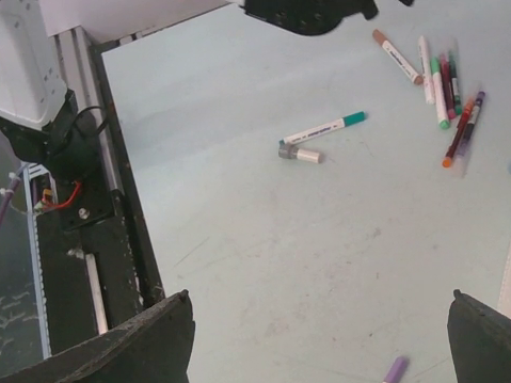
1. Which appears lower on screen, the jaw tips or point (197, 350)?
point (197, 350)
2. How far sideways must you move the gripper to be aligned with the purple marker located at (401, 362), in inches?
right 3.3 in
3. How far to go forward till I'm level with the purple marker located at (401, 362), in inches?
5.2 in
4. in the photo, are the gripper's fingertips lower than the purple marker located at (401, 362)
no
